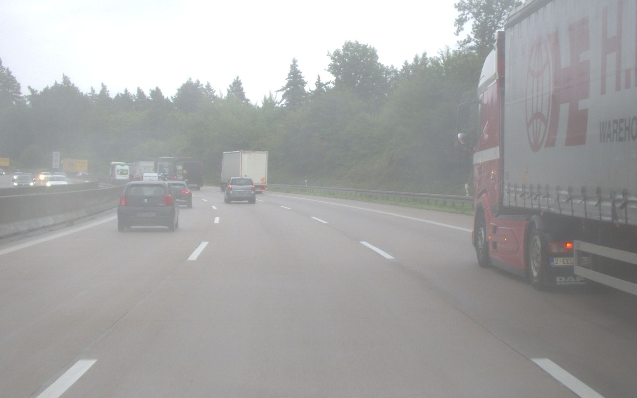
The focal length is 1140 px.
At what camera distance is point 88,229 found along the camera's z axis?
32.8 metres

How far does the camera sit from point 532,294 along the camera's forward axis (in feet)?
48.8

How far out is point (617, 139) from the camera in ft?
39.1

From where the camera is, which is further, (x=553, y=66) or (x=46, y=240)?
(x=46, y=240)

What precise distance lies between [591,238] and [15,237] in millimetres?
17542

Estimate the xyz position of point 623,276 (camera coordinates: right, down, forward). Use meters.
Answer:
(3.76, 0.99, 13.95)

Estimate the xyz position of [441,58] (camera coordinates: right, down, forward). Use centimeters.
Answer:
(829, -894, 7518)

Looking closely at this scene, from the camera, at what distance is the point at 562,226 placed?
1422 centimetres

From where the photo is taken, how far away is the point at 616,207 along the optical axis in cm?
1179

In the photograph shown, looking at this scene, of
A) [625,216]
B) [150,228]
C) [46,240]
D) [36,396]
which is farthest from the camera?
[150,228]

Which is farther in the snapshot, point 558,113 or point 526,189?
point 526,189

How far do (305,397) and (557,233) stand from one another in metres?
7.11

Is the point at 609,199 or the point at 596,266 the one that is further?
the point at 596,266

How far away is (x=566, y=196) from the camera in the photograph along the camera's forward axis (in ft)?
46.6

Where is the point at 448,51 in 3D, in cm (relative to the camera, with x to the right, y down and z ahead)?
(881, -954, 7602)

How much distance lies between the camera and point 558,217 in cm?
1588

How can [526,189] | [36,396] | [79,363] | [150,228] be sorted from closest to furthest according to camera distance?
[36,396] < [79,363] < [526,189] < [150,228]

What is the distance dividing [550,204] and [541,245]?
1477 millimetres

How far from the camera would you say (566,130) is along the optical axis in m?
14.2

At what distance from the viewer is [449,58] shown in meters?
75.3

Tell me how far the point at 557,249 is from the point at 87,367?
714 centimetres

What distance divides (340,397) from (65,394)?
1.95 meters

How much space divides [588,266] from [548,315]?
2.57ft
